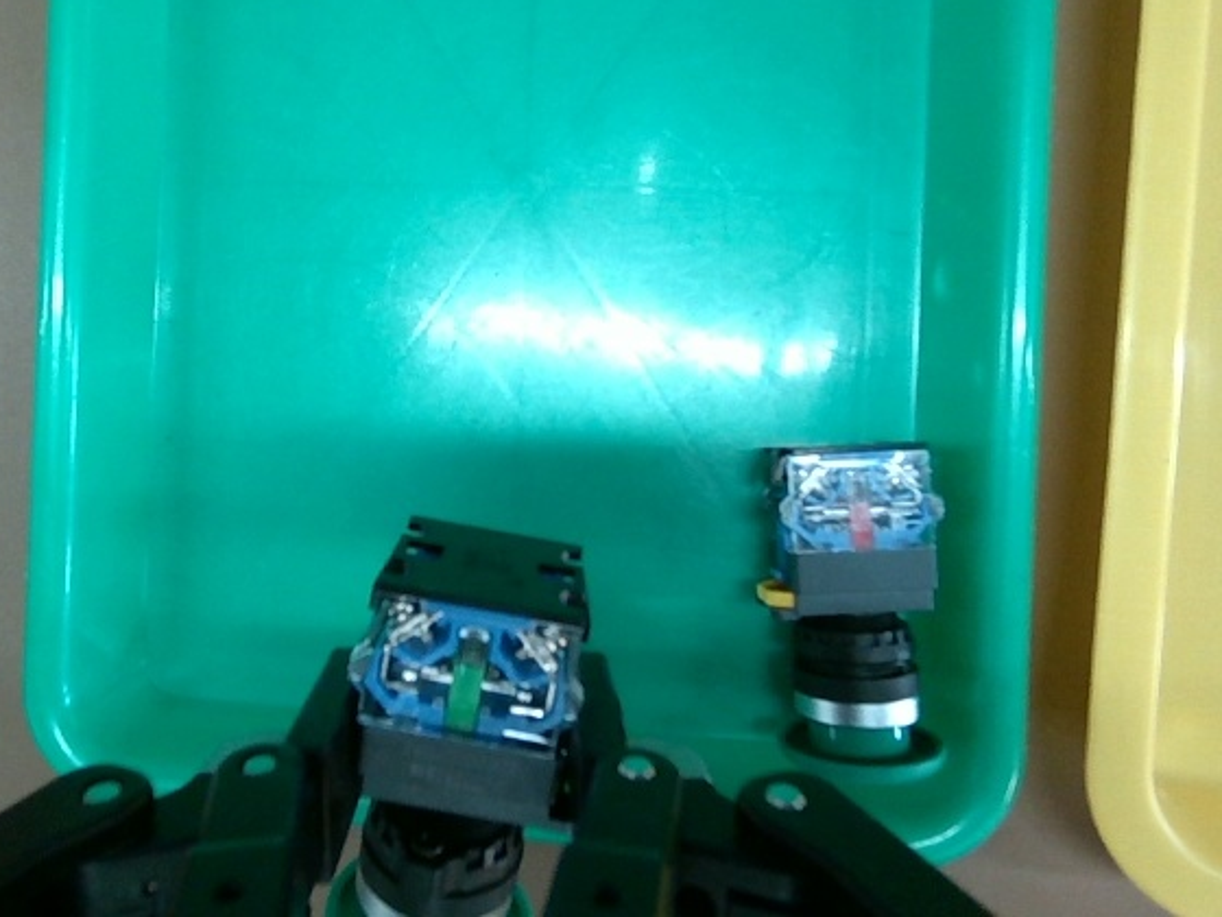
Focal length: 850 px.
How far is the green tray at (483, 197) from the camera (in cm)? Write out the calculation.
Actual size ≈ 24.7 cm
Opposite edges: (41, 329), (1035, 366)
Apparent size = √((1035 - 41)² + (366 - 329)²) = 995 px
Depth = focal length × actual size / apparent size = 850 × 24.7 / 995 = 21.1 cm
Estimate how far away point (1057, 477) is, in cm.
22.0
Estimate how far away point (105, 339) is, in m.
0.229
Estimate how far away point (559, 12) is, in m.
0.231
